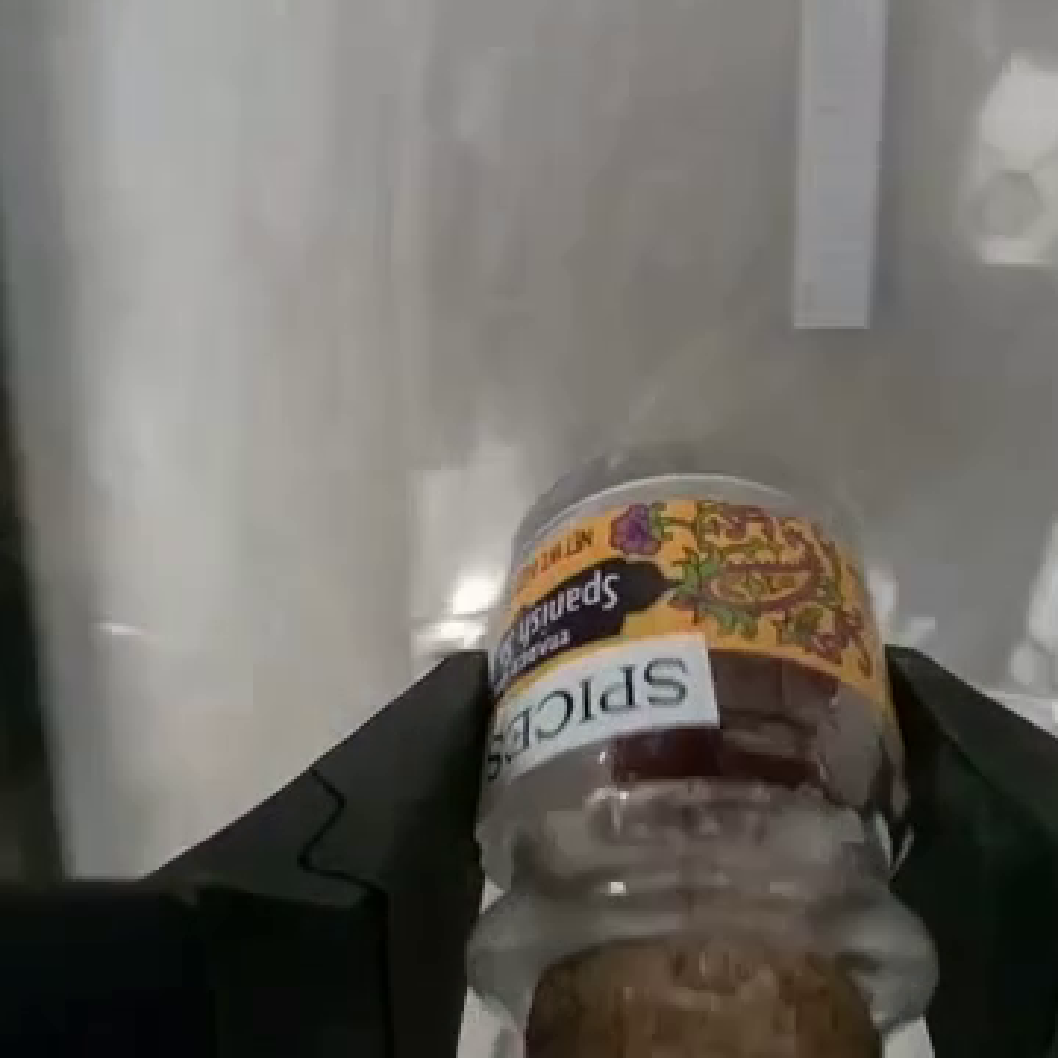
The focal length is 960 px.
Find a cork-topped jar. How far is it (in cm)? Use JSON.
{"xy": [695, 930], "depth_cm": 7.1}
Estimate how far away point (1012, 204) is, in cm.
11.3
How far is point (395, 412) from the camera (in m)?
0.141
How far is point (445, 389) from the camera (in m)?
0.138
